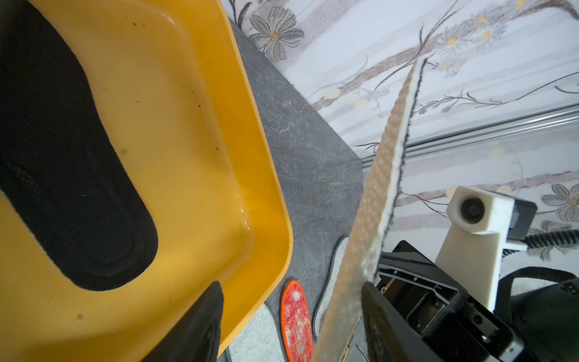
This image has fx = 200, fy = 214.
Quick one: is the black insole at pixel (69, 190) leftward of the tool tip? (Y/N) Y
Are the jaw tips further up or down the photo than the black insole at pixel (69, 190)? down
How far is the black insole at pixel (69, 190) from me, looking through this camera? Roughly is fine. 0.16 meters
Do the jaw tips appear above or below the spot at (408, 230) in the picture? below
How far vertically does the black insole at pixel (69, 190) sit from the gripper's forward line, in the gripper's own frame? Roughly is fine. 0.01 meters up
